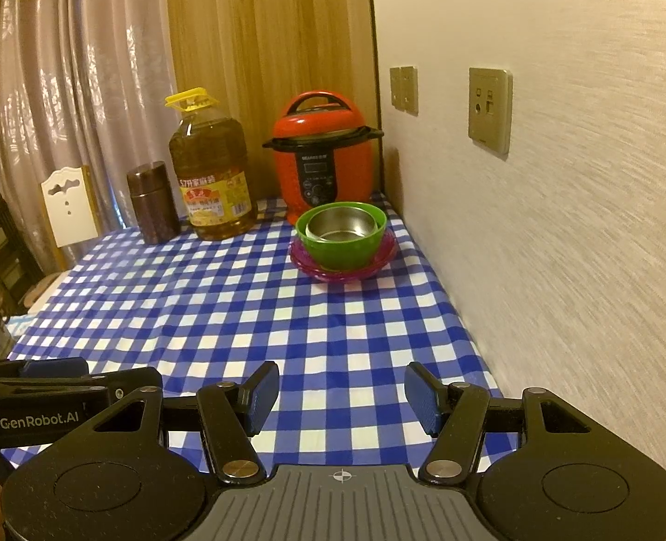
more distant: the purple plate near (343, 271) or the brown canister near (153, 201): brown canister
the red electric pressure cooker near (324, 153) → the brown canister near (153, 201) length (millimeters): 455
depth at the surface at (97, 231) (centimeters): 147.7
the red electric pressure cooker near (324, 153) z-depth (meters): 0.655
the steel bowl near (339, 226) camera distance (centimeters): 62.1
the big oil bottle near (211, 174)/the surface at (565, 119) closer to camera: surface at (565, 119)
